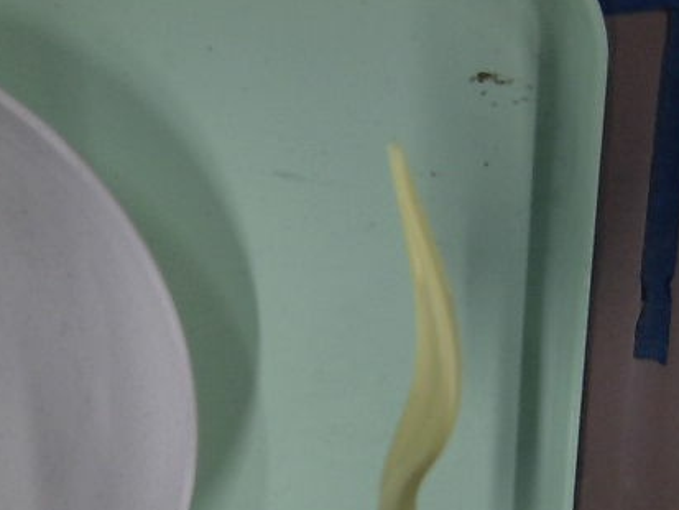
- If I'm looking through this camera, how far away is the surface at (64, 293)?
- 213mm
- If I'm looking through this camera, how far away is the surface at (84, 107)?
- 209mm
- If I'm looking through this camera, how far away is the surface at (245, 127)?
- 212mm
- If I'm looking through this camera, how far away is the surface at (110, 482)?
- 225mm
